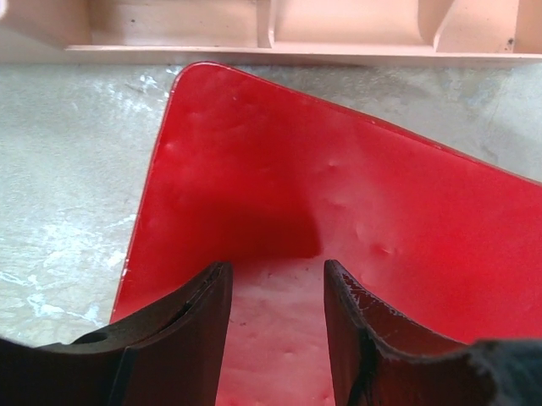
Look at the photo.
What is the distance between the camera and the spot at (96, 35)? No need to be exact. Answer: About 17 centimetres
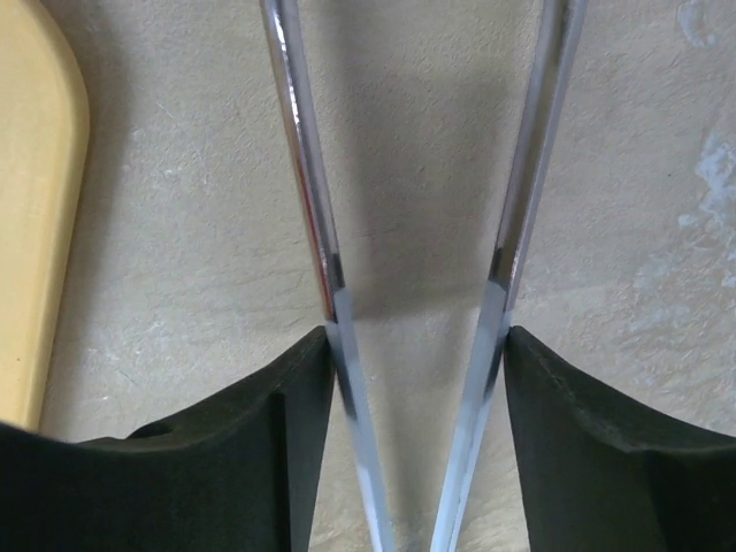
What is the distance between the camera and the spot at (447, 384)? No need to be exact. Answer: About 17 centimetres
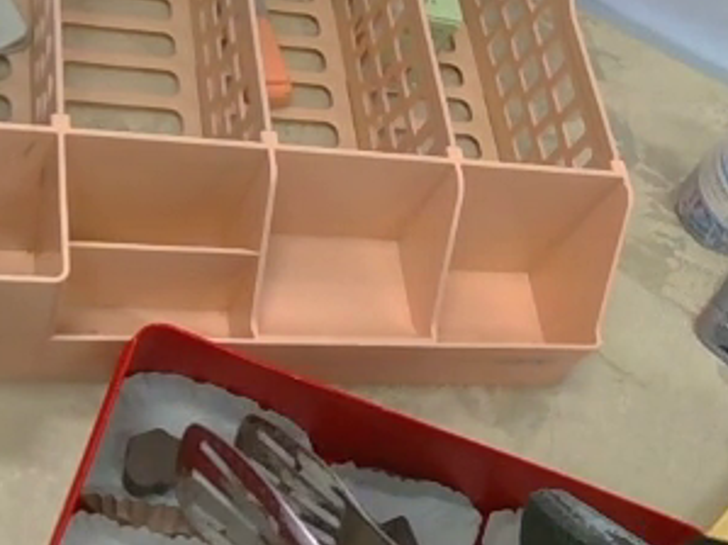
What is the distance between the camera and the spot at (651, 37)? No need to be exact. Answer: About 69 centimetres
